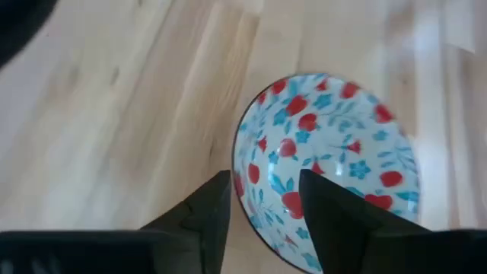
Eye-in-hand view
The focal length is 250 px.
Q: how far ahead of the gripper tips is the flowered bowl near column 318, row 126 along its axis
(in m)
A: The flowered bowl near column 318, row 126 is 0.084 metres ahead.
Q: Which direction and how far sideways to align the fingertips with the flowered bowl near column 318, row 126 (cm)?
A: For the flowered bowl near column 318, row 126: 4.5 centimetres to the right.
